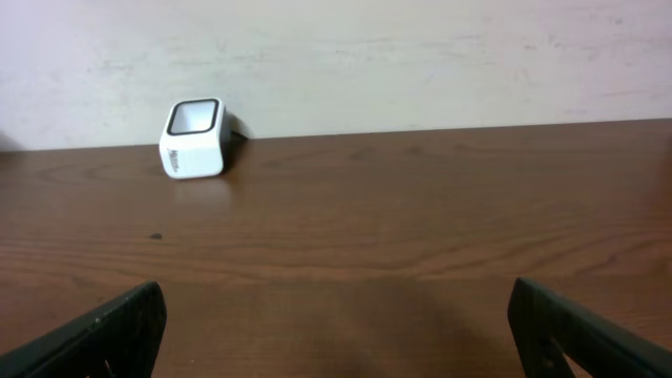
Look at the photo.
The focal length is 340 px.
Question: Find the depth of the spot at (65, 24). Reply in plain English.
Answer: I'd say 53.9cm.

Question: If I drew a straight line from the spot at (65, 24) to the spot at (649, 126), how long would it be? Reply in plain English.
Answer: 95.0cm or so.

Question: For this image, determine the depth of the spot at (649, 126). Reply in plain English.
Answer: The depth is 54.2cm.

